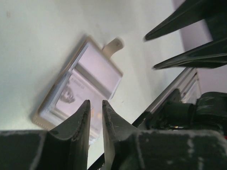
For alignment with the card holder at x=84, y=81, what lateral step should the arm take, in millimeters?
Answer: Left 17 millimeters.
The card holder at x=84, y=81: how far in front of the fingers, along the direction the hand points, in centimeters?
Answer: ~7.2 centimeters.
